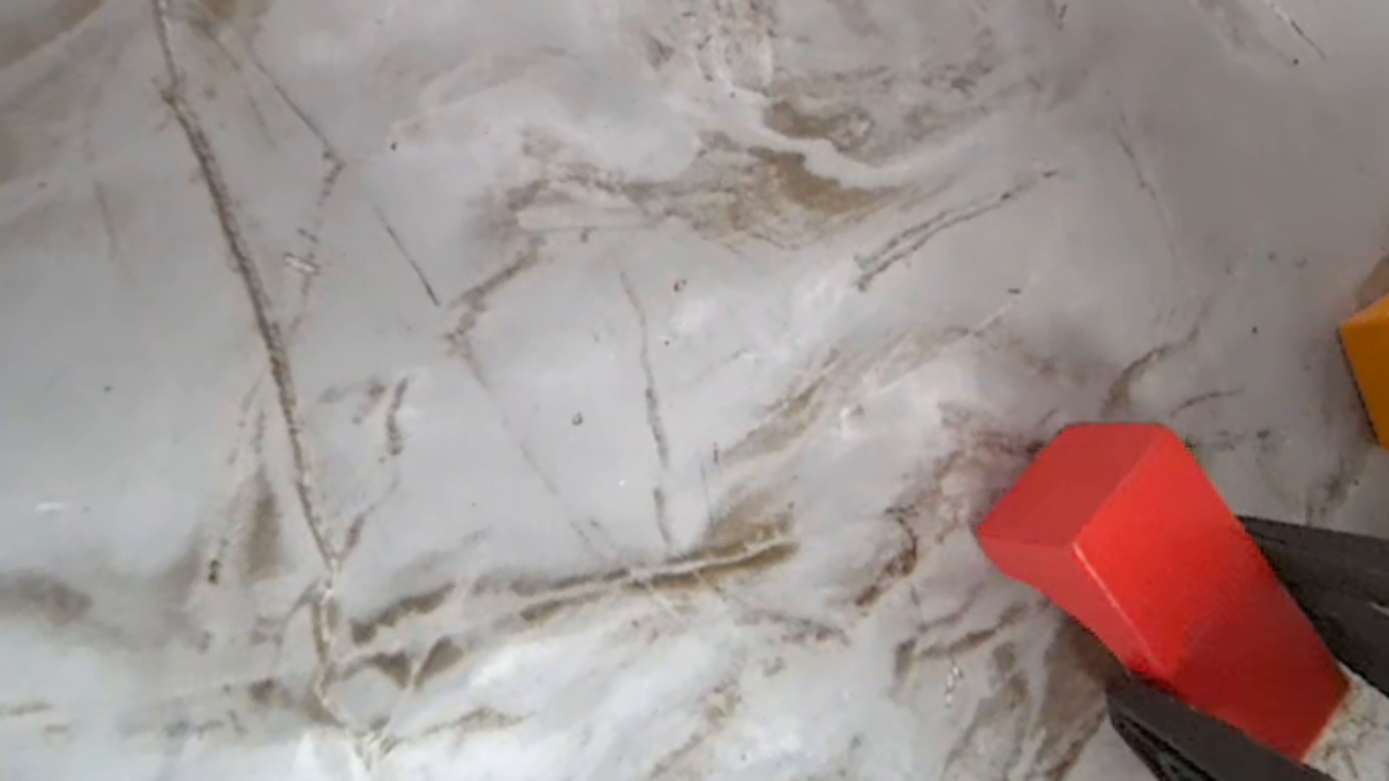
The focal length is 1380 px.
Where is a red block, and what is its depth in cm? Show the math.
Pixel: (1113, 537)
Endpoints: (1033, 460), (1342, 699)
Apparent size = √((1342 - 1033)² + (699 - 460)²) = 391 px
Real size ≈ 7.1 cm
Distance = focal length · real size / apparent size = 1380 · 7.1 / 391 = 25.1 cm
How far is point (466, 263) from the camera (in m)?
0.23
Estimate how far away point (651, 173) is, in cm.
24.3
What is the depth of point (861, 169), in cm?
26.2
